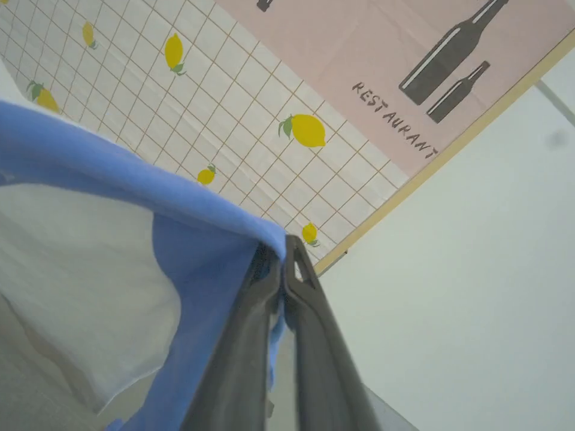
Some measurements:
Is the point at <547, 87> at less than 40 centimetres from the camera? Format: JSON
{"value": false}

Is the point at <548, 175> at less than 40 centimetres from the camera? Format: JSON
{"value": false}

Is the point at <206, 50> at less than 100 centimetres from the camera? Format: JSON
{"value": true}

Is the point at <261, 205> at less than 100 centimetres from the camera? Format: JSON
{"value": true}

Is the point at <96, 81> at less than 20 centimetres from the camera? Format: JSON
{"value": false}

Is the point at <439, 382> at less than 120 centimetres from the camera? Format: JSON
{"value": true}

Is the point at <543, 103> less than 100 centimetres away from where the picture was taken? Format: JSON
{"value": true}

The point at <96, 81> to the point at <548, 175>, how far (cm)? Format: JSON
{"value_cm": 92.5}

